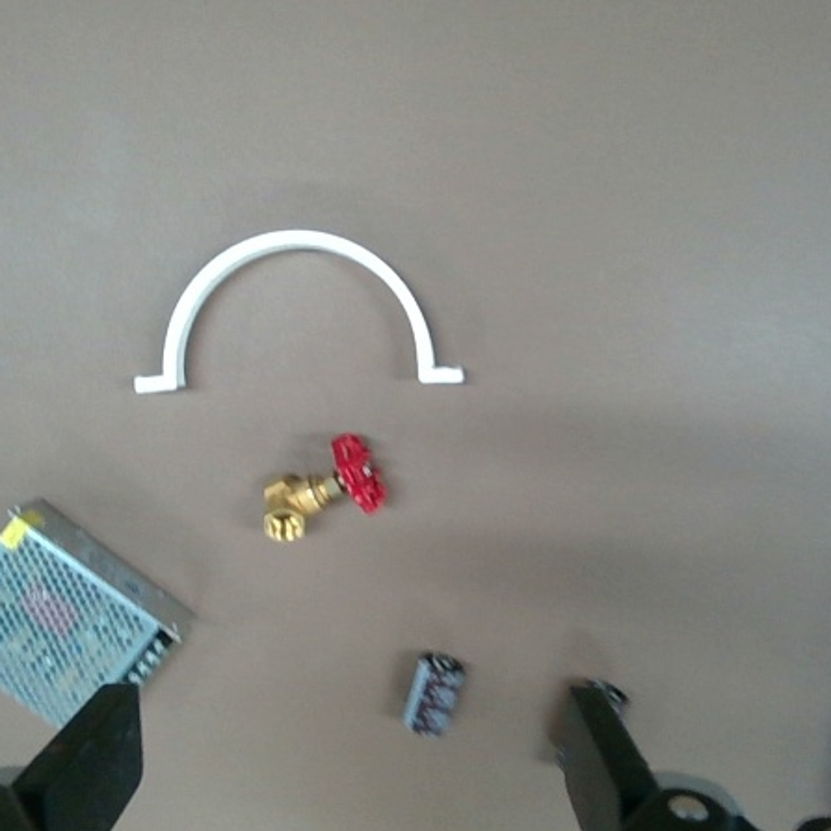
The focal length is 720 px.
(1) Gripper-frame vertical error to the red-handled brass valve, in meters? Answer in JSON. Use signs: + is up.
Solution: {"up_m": 0.01}
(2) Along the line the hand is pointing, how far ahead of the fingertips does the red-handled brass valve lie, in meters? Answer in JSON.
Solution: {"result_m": 0.28}
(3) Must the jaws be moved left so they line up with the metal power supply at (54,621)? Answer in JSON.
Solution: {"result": true}
